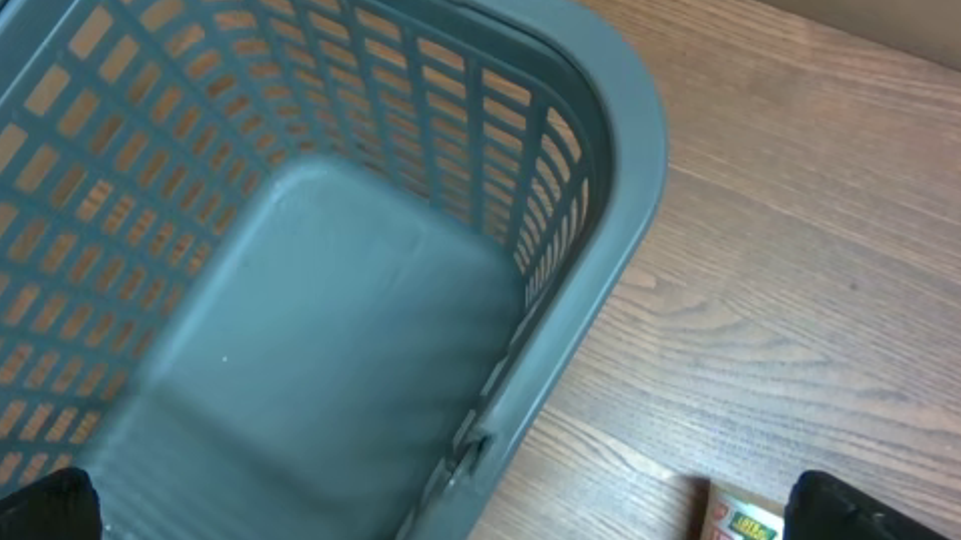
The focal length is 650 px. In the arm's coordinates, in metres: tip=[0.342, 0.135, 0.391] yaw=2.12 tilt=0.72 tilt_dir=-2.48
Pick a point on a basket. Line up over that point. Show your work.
Basket: pixel (209, 255)
Spot straight below the gripper: (464, 475)
Error right in the image: about -0.211 m
Error up in the image: about 0.150 m
Image right, in the arm's axes = (cos(yaw), sin(yaw)) = (cos(2.12), sin(2.12)) = (-0.522, 0.853)
Image up, in the arm's axes = (-sin(yaw), cos(yaw)) = (-0.853, -0.522)
Move = error right * image right + error up * image up = -0.211 * (-0.522, 0.853) + 0.150 * (-0.853, -0.522) = (-0.018, -0.258) m
Target = tip + move = (0.342, 0.135) + (-0.018, -0.258) = (0.324, -0.123) m
Distance to move = sqrt((-0.018)^2 + (-0.258)^2) = 0.259 m
Lined up already (within 0.02 m)? 0.259 >= 0.02, so no
